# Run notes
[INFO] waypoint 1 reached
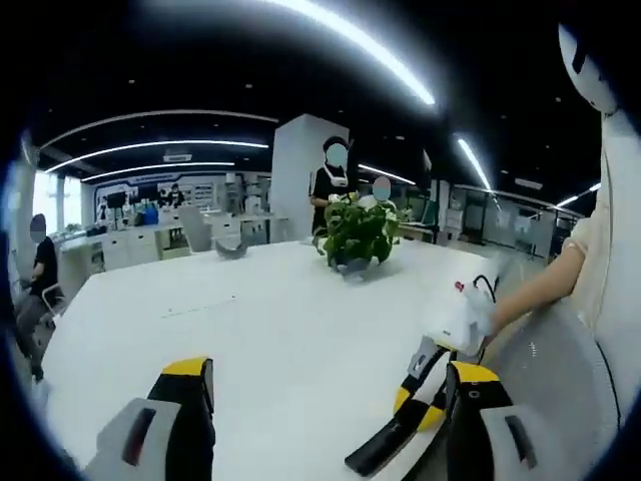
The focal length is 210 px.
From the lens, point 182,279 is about 651 mm away.
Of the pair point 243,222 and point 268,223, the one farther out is point 268,223.
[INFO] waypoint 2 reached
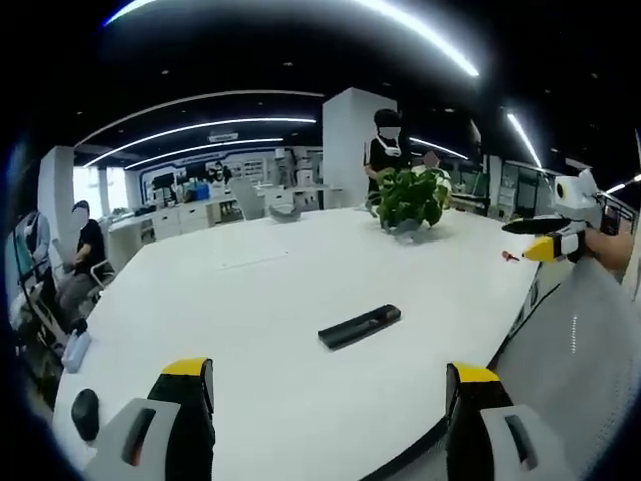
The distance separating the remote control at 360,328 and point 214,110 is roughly 4672 mm.
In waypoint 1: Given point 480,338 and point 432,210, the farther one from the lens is point 432,210.
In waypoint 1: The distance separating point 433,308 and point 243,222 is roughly 2944 mm.
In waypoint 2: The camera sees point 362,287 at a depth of 467 mm.
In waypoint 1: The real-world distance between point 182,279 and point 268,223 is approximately 2859 mm.
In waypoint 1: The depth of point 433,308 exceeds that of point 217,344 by 207 mm.
